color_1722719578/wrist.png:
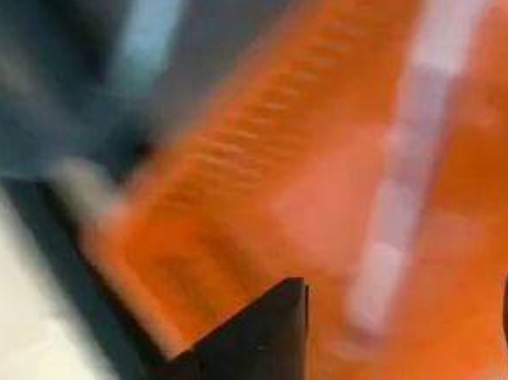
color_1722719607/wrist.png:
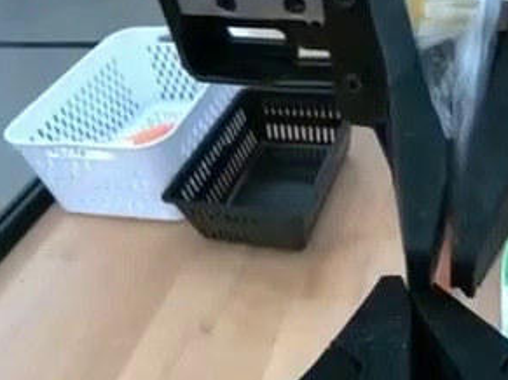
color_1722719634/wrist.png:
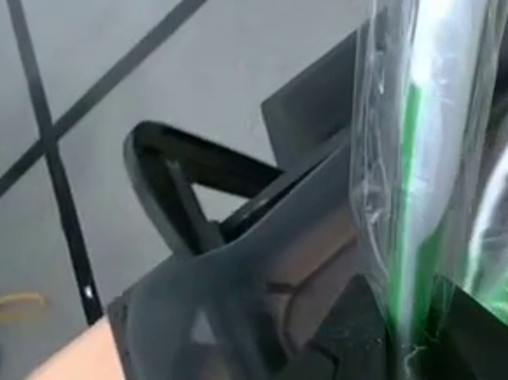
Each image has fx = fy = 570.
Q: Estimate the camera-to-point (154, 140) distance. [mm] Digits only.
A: 292
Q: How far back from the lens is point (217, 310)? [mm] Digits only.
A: 236
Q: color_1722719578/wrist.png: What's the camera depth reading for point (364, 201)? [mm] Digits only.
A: 205
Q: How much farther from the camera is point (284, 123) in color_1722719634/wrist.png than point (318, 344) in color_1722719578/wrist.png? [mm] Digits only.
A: 510
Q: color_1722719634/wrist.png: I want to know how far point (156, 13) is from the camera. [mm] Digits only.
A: 1748
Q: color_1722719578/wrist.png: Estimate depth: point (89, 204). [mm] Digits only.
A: 273
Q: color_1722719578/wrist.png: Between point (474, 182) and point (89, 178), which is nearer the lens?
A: point (474, 182)
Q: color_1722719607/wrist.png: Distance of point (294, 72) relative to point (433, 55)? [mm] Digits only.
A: 76
